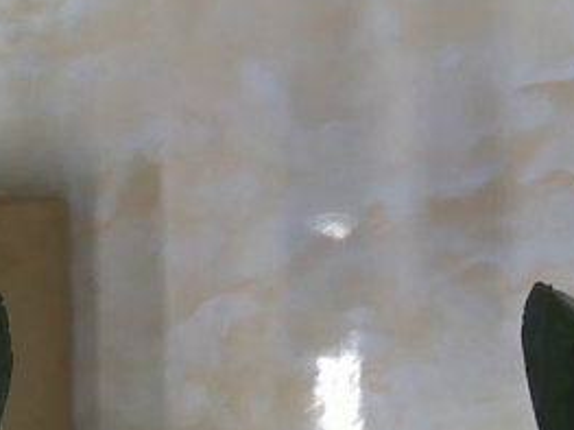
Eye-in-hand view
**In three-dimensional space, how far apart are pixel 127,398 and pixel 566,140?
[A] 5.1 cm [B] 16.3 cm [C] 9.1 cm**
[B]

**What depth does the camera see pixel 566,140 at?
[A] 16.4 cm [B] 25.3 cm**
[B]

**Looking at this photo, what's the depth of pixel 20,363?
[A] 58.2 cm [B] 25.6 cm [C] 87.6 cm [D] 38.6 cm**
[B]

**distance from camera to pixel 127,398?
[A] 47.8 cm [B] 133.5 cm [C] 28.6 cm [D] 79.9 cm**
[C]

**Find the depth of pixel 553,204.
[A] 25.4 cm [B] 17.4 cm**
[A]

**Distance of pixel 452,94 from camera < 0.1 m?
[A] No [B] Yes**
[A]

